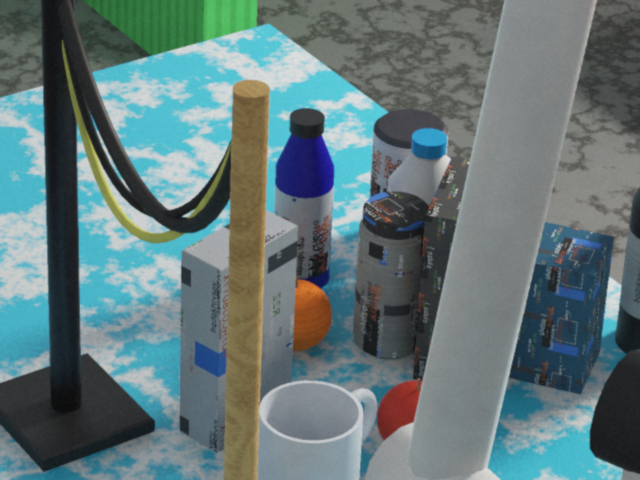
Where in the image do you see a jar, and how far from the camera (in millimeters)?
(389,274), 1997 millimeters

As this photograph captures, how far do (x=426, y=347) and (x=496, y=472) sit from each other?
0.442 feet

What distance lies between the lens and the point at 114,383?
1.981 meters

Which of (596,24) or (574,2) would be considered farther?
(596,24)

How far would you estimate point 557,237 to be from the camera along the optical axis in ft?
6.567

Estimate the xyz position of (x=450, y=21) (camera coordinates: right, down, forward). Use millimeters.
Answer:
(221, -371, 4124)

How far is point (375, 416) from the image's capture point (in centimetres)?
191.8

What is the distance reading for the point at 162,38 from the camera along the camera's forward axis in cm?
392.3

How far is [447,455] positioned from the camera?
167.4cm

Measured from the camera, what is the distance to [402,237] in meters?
1.980

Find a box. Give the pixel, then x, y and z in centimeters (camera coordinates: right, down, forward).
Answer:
[564, 309], at (19.9, 5.7, 198.0)

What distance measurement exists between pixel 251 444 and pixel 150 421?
0.848 ft

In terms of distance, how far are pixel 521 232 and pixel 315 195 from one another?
1.654 ft

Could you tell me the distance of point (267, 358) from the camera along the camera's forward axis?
1.936 metres

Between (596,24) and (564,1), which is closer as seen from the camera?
(564,1)

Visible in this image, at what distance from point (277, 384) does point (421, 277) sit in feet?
0.477

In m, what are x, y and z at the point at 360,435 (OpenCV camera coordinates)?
(0.031, 0.149, 1.852)

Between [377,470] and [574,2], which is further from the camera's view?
[377,470]

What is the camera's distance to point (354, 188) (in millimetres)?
2281
